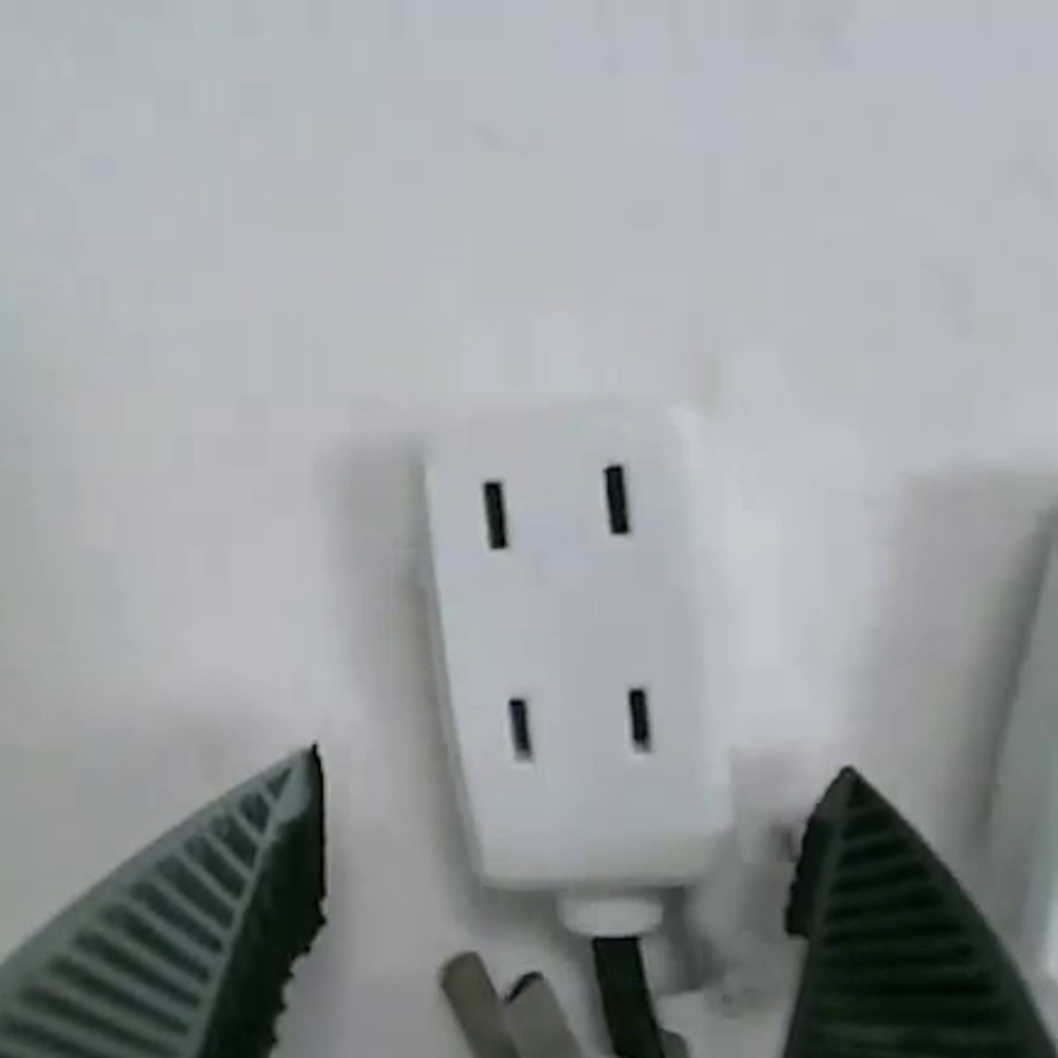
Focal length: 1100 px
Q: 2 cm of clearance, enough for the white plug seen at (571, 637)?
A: nope
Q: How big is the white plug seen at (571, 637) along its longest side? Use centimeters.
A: Taking its longest dimension, the white plug seen at (571, 637) measures about 5.7 cm.
